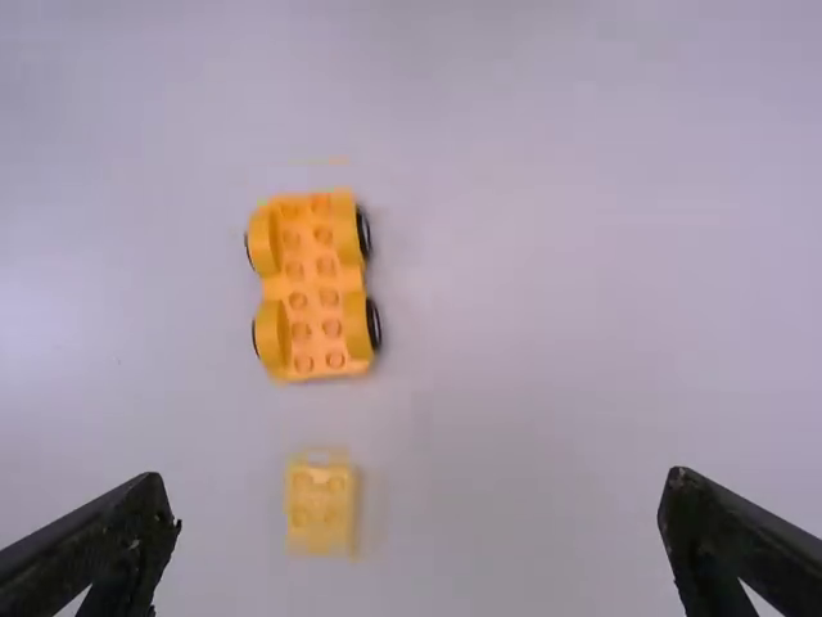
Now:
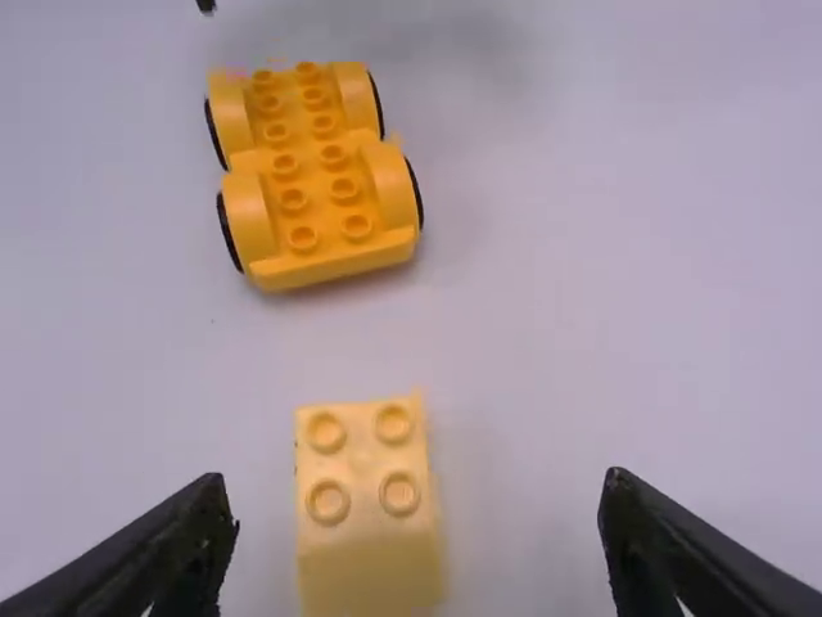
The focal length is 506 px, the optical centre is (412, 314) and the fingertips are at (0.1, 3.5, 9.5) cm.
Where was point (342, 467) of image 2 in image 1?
[308, 500]
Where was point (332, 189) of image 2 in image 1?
[322, 329]
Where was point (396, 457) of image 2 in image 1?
[334, 498]
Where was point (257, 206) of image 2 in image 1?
[274, 335]
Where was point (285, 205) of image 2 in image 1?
[293, 333]
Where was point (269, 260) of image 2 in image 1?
[281, 369]
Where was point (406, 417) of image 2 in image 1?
[342, 480]
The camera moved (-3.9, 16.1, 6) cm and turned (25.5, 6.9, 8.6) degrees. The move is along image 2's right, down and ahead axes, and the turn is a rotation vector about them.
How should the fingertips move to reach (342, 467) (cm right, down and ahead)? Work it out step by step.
Same point in image 1: (308, 500)
Lens distortion: small
Corrected for the turn = (308, 500) rotated by (-25.5, -6.9, -8.6) degrees = (254, 875)
Disparity in y = 875 - 467 = 408 px
Pixels from centre = 875 - 314 = 561 px
Depth = (focal length × move down - pixels from centre × move ahead) / disparity = (506 × 16.1 - 561 × 6) / 408 = (8146.6 - 3366) / 408 = 4780.6 / 408 = 11.7 cm
Right of the camera = (x - centre x) × depth / focal length = (342 - 412) × 11.7 / 506 = -1.6 cm
Down from the camera = (y - centre y) × depth / focal length = (467 - 314) × 11.7 / 506 = 3.5 cm
Offset = (right, down, depth) - fingertips = (-1.6, 3.5, 11.7) - (0.1, 3.5, 9.5) = (-1.7, 0.0, 2.2) cm
Between the fingers? no
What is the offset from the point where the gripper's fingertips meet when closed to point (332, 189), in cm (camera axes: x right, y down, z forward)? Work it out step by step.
Same point in image 1: (322, 329)
Lens distortion: small
Corrected for the turn = (322, 329) rotated by (-25.5, -6.9, -8.6) degrees = (263, 600)
Disparity in y = 600 - 189 = 411 px
Pixels from centre = 600 - 314 = 286 px
Depth = (focal length × move down - pixels from centre × move ahead) / disparity = (506 × 16.1 - 286 × 6) / 411 = (8146.6 - 1716) / 411 = 6430.6 / 411 = 15.6 cm
Right of the camera = (x - centre x) × depth / focal length = (332 - 412) × 15.6 / 506 = -2.5 cm
Down from the camera = (y - centre y) × depth / focal length = (189 - 314) × 15.6 / 506 = -3.9 cm
Offset = (right, down, depth) - fingertips = (-2.5, -3.9, 15.6) - (0.1, 3.5, 9.5) = (-2.6, -7.4, 6.1) cm
Between the fingers? no
